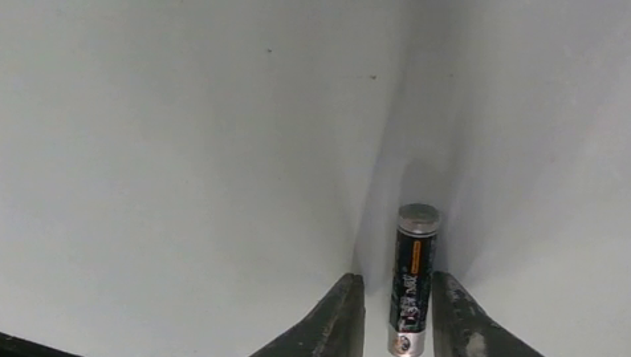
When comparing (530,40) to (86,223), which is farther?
(86,223)

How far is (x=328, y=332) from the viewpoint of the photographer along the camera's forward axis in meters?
0.100

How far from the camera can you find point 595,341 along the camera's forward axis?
5.64 inches

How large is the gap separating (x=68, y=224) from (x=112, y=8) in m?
0.059

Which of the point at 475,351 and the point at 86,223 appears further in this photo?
the point at 86,223

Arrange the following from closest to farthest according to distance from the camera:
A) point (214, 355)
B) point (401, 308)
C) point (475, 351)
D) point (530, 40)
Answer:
1. point (475, 351)
2. point (530, 40)
3. point (401, 308)
4. point (214, 355)

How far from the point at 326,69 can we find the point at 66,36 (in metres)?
0.059

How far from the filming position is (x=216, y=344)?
0.167 m

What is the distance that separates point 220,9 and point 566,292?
10.8 cm

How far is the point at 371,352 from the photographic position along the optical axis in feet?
0.520

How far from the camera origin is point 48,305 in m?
0.172

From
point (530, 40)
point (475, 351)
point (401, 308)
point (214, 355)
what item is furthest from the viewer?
point (214, 355)

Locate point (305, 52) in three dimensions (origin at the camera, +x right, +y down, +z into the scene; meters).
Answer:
(-0.002, -0.027, 0.129)

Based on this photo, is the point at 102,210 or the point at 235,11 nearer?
the point at 235,11

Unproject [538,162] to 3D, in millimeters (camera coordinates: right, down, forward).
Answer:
(52, -4, 128)

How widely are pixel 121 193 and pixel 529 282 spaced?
10.7 centimetres

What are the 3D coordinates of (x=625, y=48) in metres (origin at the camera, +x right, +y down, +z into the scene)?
(0.065, -0.028, 0.115)

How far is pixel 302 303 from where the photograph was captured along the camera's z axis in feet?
0.512

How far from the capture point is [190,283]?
0.160m

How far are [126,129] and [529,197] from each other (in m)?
0.098

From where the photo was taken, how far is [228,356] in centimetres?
16.9

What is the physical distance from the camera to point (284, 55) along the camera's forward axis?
0.428 feet

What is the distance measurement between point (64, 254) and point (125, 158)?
0.036 metres
